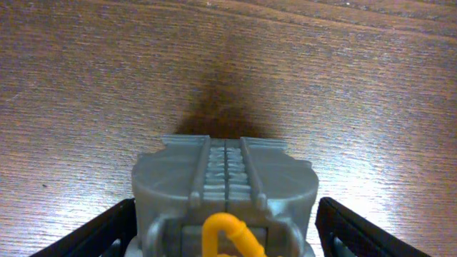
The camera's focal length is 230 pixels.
offset from gripper axis to the toy truck at (225, 171): 0.000 meters left, 0.028 meters up
